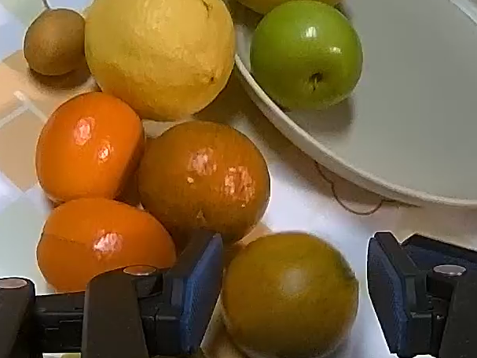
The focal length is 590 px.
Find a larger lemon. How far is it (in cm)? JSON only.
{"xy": [161, 42], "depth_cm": 19.3}
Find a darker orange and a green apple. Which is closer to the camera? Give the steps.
Darker orange: pixel (202, 180), depth ≈ 18.3 cm
Green apple: pixel (306, 54), depth ≈ 22.8 cm
Compare the depths: 18.3 < 22.8
Answer: darker orange
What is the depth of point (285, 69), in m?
0.229
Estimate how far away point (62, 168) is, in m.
0.179
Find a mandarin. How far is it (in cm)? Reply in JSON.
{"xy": [88, 145], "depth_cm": 18.2}
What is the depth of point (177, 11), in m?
0.196
